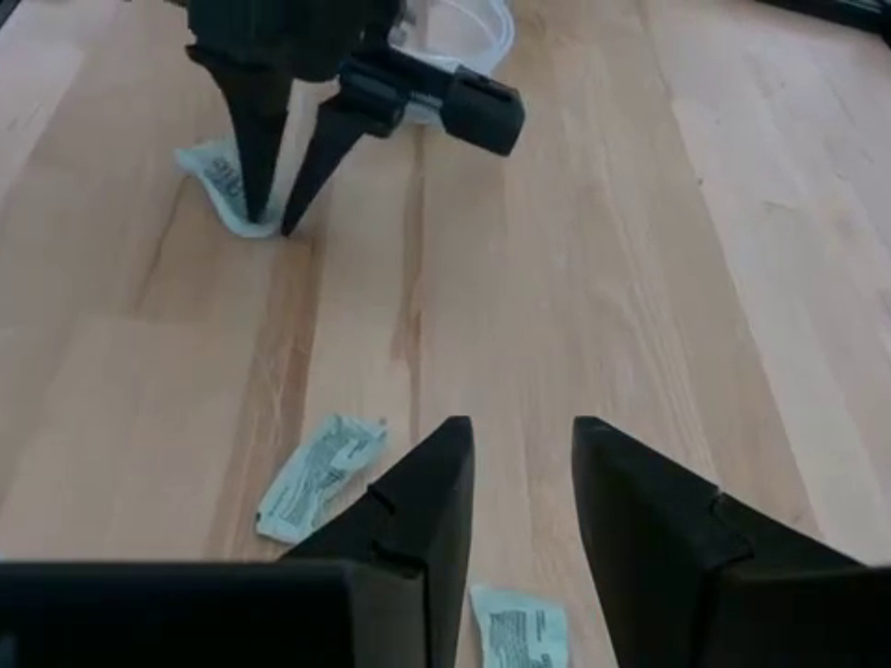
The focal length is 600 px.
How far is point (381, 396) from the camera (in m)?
0.254
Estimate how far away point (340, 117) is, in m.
0.250
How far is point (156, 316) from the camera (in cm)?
24.9
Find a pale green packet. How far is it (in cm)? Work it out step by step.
Location: (522, 620)
Opposite edges: (479, 626), (567, 626)
Size in pixels = 567 - 479 = 88 px
Physical size ≈ 3.3 cm
Depth = focal length × physical size / size in pixels = 600 × 3.3 / 88 = 22.5 cm
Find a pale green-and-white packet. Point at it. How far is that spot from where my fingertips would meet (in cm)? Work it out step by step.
Where the fingertips would meet: at (520, 443), depth ≈ 10.9 cm
Pale green-and-white packet: at (344, 446), depth ≈ 23.0 cm
Ahead = object depth - fingertip depth = 23.0 - 10.9 = 12.1 cm
Right of the fingertips ≈ -5.5 cm
Down from the fingertips ≈ 2.2 cm
Total distance = √(ahead² + right² + down²) = √(12.1² + (-5.5)² + 2.2²) = 13.5 cm
